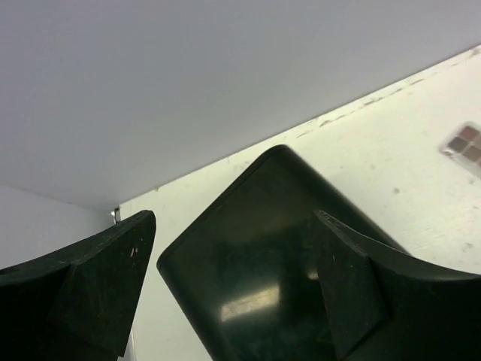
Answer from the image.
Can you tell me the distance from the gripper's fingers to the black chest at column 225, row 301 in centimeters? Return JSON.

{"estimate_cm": 14.2}

